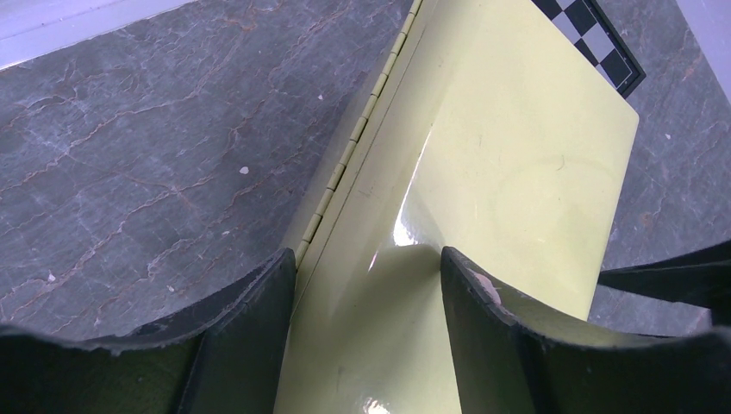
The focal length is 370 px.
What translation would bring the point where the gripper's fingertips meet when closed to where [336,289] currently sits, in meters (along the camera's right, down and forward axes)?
(-0.011, 0.011, -0.014)

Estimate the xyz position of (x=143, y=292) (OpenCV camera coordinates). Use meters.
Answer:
(-0.177, 0.066, 0.287)

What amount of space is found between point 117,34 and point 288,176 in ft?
0.581

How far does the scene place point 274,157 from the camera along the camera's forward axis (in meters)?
0.329

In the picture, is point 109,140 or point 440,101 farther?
point 109,140

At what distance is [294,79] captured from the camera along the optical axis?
0.342 meters

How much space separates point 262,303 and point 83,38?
32.2 cm

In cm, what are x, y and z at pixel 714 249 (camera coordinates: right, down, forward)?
(22.8, 2.8, 24.6)

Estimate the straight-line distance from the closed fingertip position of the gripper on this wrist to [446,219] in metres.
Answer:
0.036

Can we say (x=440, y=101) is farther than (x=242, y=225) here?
No

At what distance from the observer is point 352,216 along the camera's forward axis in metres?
0.145

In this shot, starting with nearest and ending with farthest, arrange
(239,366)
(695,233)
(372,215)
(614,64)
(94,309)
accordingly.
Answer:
(239,366) < (372,215) < (94,309) < (614,64) < (695,233)

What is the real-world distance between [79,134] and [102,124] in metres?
0.017

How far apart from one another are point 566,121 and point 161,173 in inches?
11.48

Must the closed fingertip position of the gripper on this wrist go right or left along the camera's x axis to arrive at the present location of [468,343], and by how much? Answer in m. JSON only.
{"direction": "right", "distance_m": 0.030}

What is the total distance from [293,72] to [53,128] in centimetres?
19.1

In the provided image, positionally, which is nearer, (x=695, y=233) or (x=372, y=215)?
(x=372, y=215)

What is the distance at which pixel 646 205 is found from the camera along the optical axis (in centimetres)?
46.4

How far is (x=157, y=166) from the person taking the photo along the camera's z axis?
0.980 ft

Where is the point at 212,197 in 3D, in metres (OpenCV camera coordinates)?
(-0.132, -0.009, 0.309)

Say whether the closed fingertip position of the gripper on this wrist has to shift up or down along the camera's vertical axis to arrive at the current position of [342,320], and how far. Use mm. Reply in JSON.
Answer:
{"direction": "down", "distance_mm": 21}

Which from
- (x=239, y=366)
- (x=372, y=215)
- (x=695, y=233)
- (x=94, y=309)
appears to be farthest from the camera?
(x=695, y=233)

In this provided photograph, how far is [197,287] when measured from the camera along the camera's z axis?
29.9 centimetres

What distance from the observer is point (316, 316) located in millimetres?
134

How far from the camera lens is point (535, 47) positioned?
180 millimetres

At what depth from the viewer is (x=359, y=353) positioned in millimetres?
134

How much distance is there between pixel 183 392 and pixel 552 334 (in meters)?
0.063
